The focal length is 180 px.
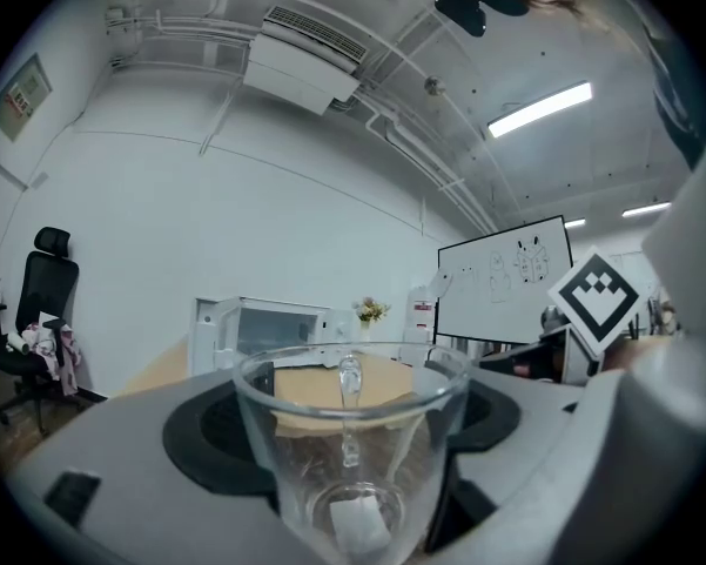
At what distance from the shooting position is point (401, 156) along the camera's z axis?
7.918 feet

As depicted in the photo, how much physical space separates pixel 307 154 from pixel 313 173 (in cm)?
23.8

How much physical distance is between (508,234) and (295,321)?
5.711ft

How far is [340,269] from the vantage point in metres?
1.64

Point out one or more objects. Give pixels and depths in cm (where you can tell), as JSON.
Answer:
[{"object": "white microwave", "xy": [269, 327], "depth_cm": 80.8}, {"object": "clear glass cup", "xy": [349, 452]}]

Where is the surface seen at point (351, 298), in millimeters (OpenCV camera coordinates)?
(-11, 158, 1687)

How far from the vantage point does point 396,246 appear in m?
2.10

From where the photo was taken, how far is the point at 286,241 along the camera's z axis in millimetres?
1381

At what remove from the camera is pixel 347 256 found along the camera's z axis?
1.70 meters

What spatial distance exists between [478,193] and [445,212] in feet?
3.48

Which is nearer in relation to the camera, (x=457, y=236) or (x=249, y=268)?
(x=249, y=268)

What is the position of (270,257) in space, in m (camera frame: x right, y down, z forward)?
(-0.645, -0.192, 1.306)

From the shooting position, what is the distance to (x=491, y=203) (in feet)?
10.47

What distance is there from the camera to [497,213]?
134.82 inches

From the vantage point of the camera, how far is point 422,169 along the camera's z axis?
199.9 cm

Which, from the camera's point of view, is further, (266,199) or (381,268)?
(381,268)

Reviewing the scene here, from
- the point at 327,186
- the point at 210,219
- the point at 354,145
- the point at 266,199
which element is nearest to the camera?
the point at 210,219

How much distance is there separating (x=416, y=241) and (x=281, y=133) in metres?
2.09
